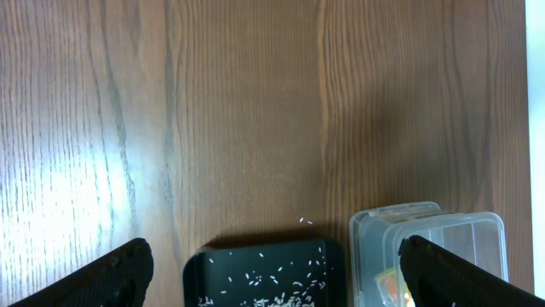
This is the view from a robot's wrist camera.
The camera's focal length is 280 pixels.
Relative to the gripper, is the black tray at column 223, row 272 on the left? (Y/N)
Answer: Y
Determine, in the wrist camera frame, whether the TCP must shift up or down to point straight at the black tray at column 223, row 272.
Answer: down
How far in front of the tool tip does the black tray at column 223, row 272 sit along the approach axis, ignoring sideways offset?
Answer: 17.0 cm
